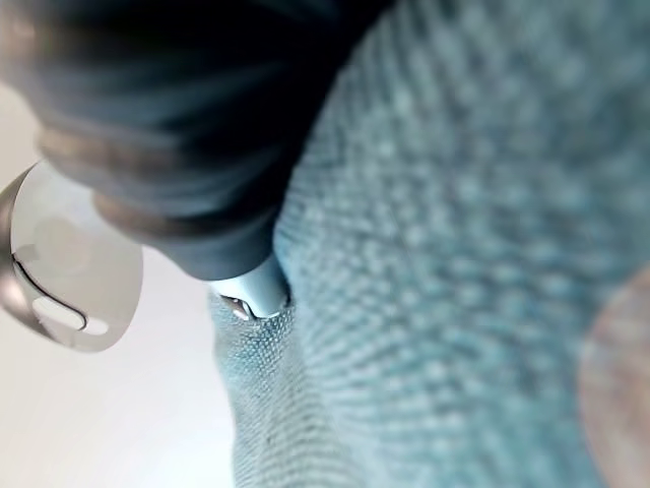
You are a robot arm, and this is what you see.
1. Looking at this photo, what's the depth of the surface at (390, 372)? I need it in millimetres.
Relative to the camera, the surface at (390, 372) sits at a depth of 64 millimetres.
2. What's the distance from my viewpoint to the surface at (574, 411)? I need it in millimetres.
The surface at (574, 411) appears at a camera distance of 42 millimetres.
3. Which is farther away in this picture, the surface at (204, 188) or the surface at (599, 186)?
Comparing the surface at (204, 188) with the surface at (599, 186), the object at greater depth is the surface at (204, 188).
4. Which is the closer of the two, the surface at (398, 325) or the surface at (302, 405)?
In the depth comparison of the surface at (398, 325) and the surface at (302, 405), the closer one is the surface at (398, 325).
5. Say the depth of the surface at (466, 444). I need it in millimetres.
As far as I can tell, the surface at (466, 444) is 53 millimetres from the camera.
6. How distant is the surface at (390, 372) from the surface at (302, 405)? I need it in millimetres.
In the real scene, the surface at (302, 405) and the surface at (390, 372) are separated by 33 millimetres, point to point.
7. how far is it the surface at (204, 188) to the surface at (398, 325)
I need it in millimetres.
The 3D distance between the surface at (204, 188) and the surface at (398, 325) comes to 47 millimetres.
